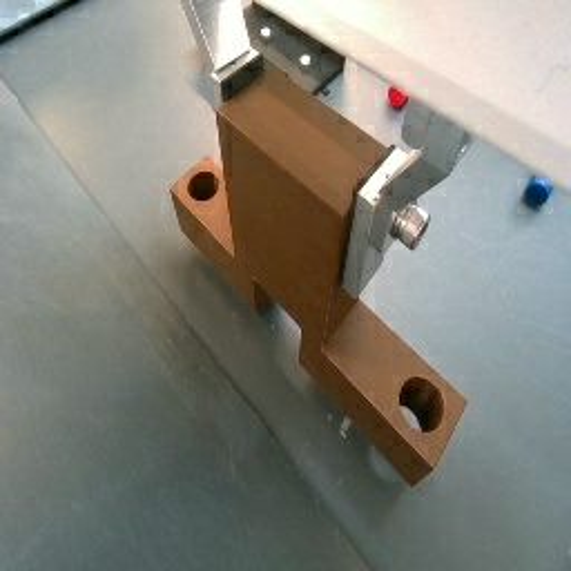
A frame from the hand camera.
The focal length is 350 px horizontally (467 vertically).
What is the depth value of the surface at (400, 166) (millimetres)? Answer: It's 103 mm away.
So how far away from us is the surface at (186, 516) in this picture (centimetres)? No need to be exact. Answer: About 13 cm from the camera.
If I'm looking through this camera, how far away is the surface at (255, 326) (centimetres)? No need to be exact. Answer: Estimated at 22 cm.
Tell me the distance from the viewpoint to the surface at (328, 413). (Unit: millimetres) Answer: Around 199 mm.
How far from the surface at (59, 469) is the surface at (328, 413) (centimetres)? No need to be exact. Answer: About 13 cm.
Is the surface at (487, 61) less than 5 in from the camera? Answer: Yes
